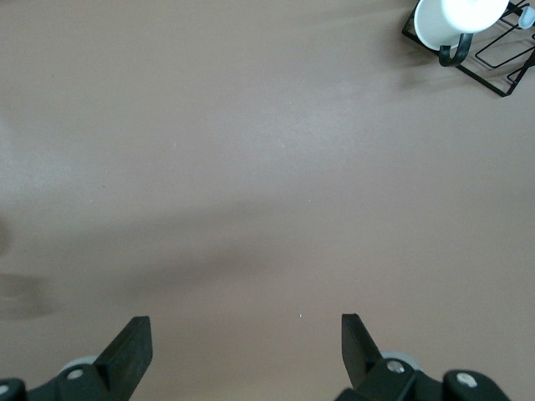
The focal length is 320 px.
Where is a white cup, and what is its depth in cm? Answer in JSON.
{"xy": [440, 20], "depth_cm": 44.1}
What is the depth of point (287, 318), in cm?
62.4
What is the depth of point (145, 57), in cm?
55.8
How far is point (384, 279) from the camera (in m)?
0.617
